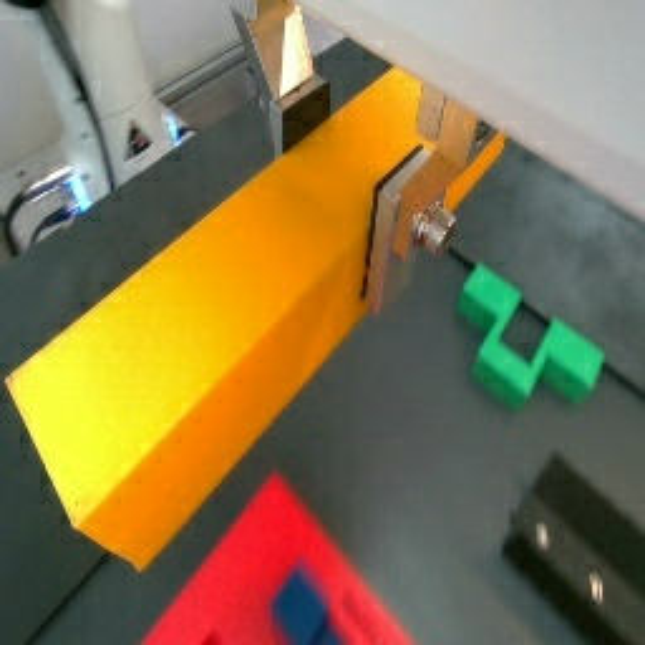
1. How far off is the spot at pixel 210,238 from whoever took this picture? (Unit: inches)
5.0 inches.
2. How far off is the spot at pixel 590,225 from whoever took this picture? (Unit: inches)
18.7 inches.
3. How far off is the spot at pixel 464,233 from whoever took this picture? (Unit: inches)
21.7 inches.
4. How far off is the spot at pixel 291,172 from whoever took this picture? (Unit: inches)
5.6 inches.
